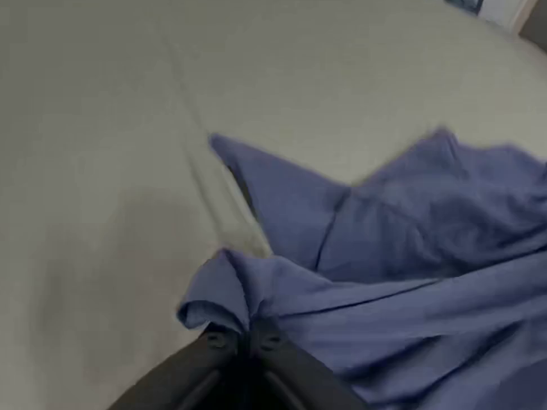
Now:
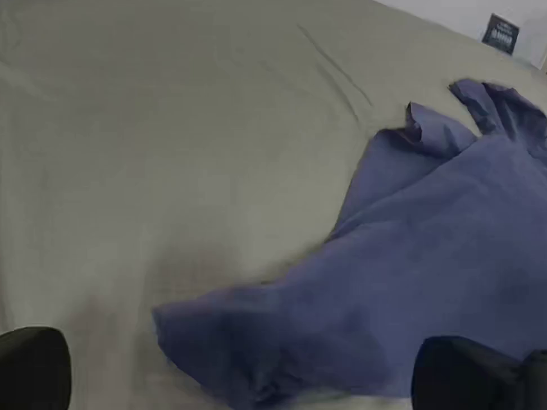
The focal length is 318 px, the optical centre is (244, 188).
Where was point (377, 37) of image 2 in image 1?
[309, 29]
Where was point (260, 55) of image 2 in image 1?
[59, 156]
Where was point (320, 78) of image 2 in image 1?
[171, 203]
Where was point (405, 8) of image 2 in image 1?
out of view
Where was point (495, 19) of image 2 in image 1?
out of view
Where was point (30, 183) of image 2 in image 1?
out of view
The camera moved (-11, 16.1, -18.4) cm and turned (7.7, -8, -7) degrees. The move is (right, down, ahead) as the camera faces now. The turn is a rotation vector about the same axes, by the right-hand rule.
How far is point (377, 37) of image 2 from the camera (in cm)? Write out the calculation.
In image 1: (309, 29)
Lens distortion: too large to triangulate
Depth by eye: about 53.6 cm
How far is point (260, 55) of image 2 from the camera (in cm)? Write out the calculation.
In image 1: (59, 156)
Lens distortion: too large to triangulate
Depth by eye: about 38.2 cm
